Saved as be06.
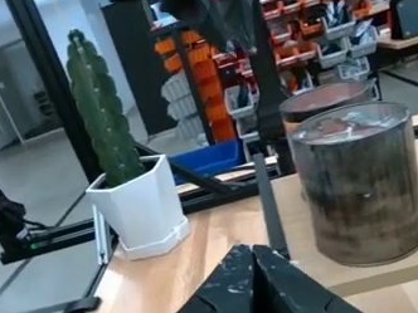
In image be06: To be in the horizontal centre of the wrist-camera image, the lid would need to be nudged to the left.
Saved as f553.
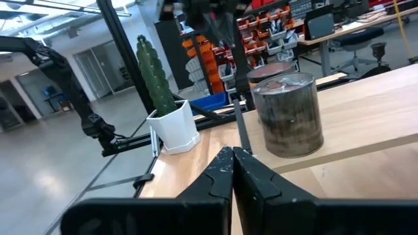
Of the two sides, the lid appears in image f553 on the right.
